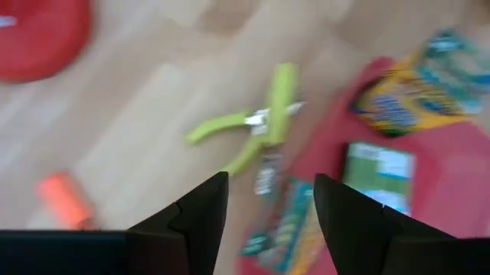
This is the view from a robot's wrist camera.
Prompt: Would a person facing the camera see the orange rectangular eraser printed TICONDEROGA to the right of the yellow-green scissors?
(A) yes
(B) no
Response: A

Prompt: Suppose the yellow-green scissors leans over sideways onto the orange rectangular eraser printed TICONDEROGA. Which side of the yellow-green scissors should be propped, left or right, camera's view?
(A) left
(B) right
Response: A

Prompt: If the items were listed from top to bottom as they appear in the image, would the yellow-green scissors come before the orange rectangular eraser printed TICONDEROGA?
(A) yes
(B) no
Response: A

